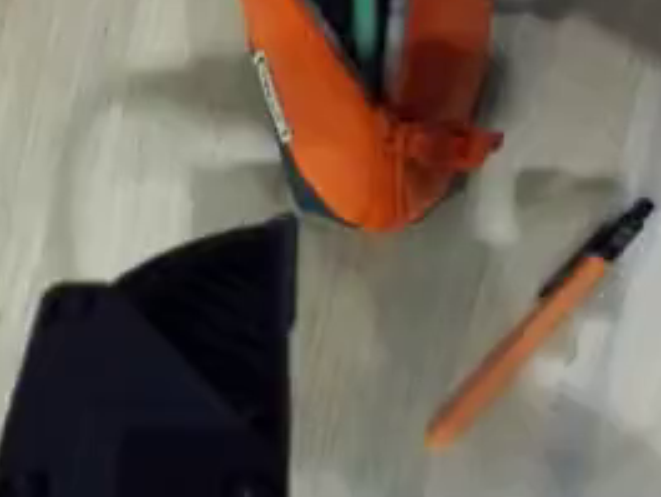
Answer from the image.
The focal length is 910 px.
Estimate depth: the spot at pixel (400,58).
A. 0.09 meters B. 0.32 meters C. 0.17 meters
B. 0.32 meters
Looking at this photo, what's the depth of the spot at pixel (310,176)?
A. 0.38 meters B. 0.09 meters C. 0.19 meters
A. 0.38 meters
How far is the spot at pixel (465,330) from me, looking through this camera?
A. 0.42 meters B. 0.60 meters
A. 0.42 meters
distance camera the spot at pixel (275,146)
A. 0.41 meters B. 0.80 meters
A. 0.41 meters
